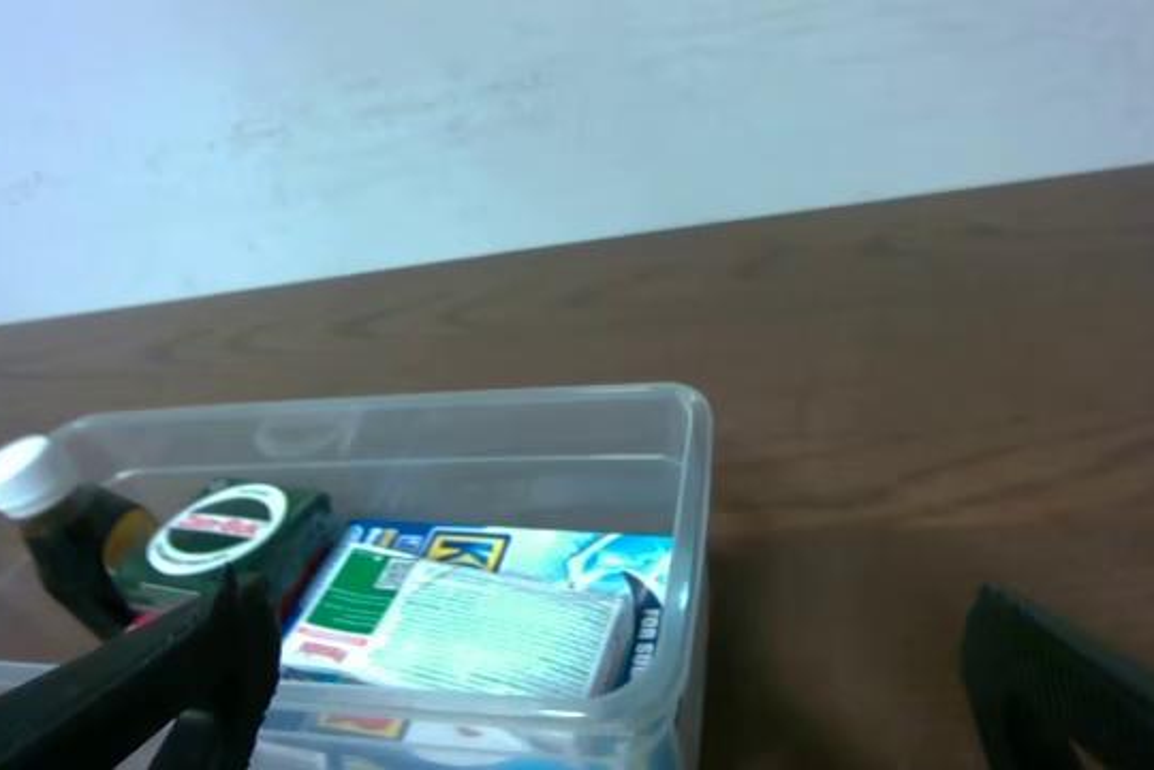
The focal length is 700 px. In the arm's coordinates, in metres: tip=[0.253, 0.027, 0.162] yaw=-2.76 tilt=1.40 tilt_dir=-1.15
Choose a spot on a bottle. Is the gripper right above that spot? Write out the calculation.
Bottle: pixel (84, 525)
Where the gripper would land: below the image
Offset right in the image ~ -0.252 m
Offset up in the image ~ 0.145 m
Image right, in the arm's axes = (cos(yaw), sin(yaw)) = (cos(-2.76), sin(-2.76)) = (-0.928, -0.372)
Image up, in the arm's axes = (-sin(yaw), cos(yaw)) = (0.372, -0.928)
Move = offset right * image right + offset up * image up = -0.252 * (-0.928, -0.372) + 0.145 * (0.372, -0.928) = (0.288, -0.041) m
New position = tip + move = (0.253, 0.027) + (0.288, -0.041) = (0.541, -0.014) m
Distance to move = sqrt(0.288**2 + (-0.041)**2) = 0.291 m
Lined up (within 0.02 m)? 0.291 >= 0.02, so no
